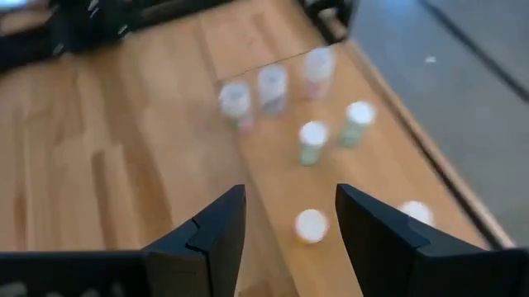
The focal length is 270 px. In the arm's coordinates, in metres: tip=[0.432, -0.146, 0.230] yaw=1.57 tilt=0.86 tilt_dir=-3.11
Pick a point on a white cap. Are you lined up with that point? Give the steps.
White cap: pixel (311, 219)
Spot straight below the gripper: (287, 254)
Offset right in the picture ≈ 0.020 m
Offset up in the picture ≈ 0.021 m
Picture right, in the arm's axes = (cos(yaw), sin(yaw)) = (cos(1.57), sin(1.57)) = (0.001, 1.000)
Picture up, in the arm's axes = (-sin(yaw), cos(yaw)) = (-1.000, 0.001)
Move = offset right * picture right + offset up * picture up = 0.020 * (0.001, 1.000) + 0.021 * (-1.000, 0.001) = (-0.021, 0.020) m
Target = tip + move = (0.432, -0.146) + (-0.021, 0.020) = (0.411, -0.126) m
Distance to move = sqrt((-0.021)^2 + 0.020^2) = 0.029 m
Lined up (within 0.02 m)? 0.029 >= 0.02, so no
